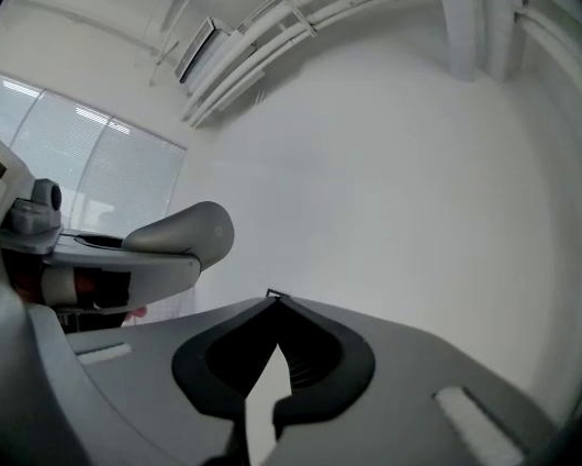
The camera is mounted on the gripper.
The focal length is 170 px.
The spot at [335, 301] is how far from the camera? The depth is 71.3 centimeters.
Would you say the spot at [309, 196] is behind the spot at [393, 230], depth-wise, from the camera's view? Reply YES or NO. YES
Of the spot at [222, 76] and the spot at [243, 103], which lies nearer to the camera? The closer one is the spot at [222, 76].
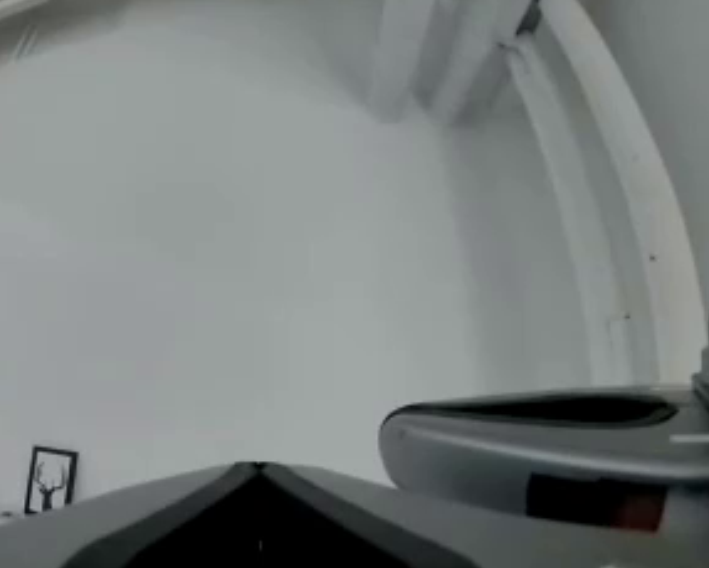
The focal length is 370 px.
The spot at [374, 445] is how far from the camera? The depth is 94.8 centimeters.
Would you say the spot at [20, 322] is behind the spot at [124, 16], depth-wise, from the camera's view? Reply YES or NO. NO
Of the spot at [352, 290] and the spot at [371, 60], which lies nearer to the camera? The closer one is the spot at [352, 290].
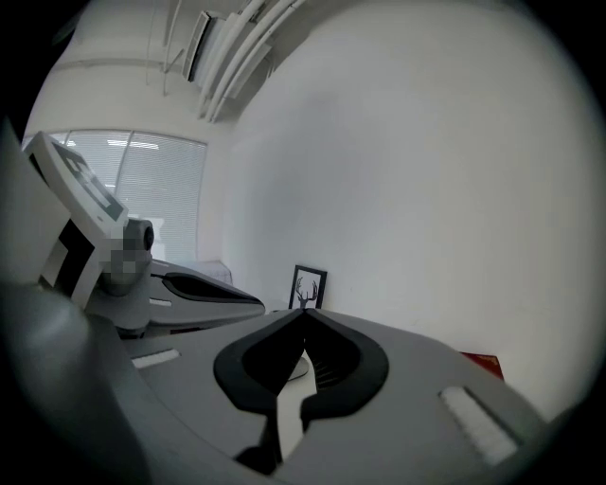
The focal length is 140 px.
The spot at [410, 185] is how far from the camera? The depth is 30.1 centimeters.
Would you say the spot at [376, 251] is behind the spot at [233, 150], depth-wise, from the camera's view? Reply YES or NO. NO
Of the spot at [368, 134] and the spot at [199, 130], which lies nearer to the camera? The closer one is the spot at [368, 134].
